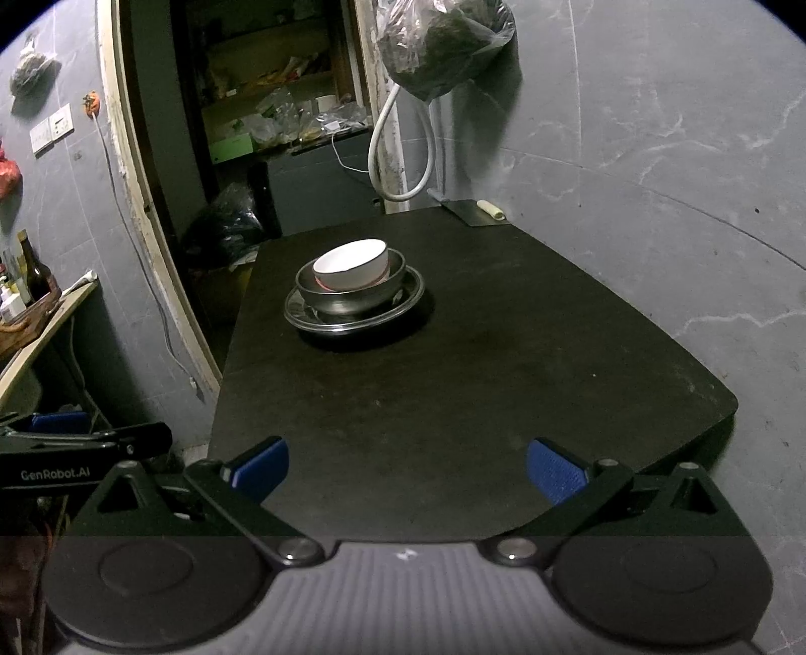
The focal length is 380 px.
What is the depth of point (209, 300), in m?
1.75
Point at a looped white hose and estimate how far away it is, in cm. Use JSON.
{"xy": [387, 105], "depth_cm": 74.1}
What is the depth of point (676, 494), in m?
0.06
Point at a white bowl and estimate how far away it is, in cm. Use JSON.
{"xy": [356, 264], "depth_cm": 38.5}
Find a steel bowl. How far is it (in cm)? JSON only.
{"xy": [340, 303], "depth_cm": 38.8}
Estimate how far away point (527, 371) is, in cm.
33.5
